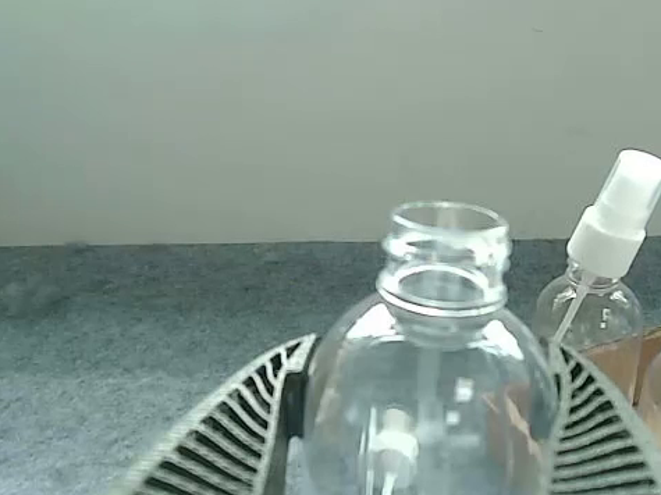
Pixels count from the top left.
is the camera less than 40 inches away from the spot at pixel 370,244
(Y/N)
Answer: Y.
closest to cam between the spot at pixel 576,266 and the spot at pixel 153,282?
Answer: The spot at pixel 576,266.
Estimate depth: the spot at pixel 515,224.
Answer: Approx. 18.8 inches.
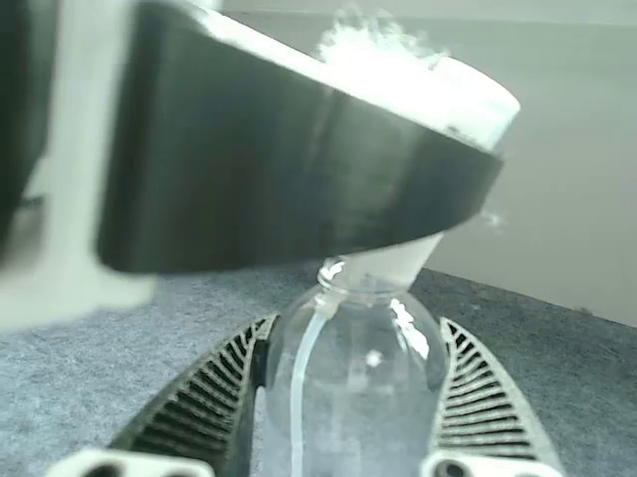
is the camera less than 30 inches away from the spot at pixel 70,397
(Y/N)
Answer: Y.
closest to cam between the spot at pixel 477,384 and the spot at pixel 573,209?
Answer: The spot at pixel 477,384.
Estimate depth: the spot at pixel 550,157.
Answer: Approx. 15.7 inches.
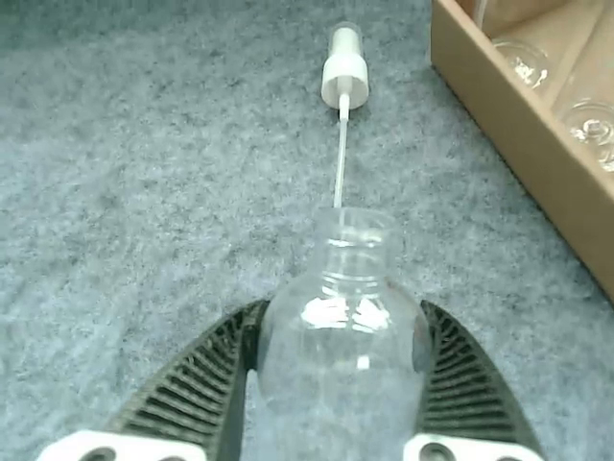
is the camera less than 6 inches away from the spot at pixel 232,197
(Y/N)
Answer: N.
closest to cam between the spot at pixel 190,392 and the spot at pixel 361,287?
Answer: The spot at pixel 190,392.
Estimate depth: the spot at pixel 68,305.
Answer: Approx. 8.1 inches.
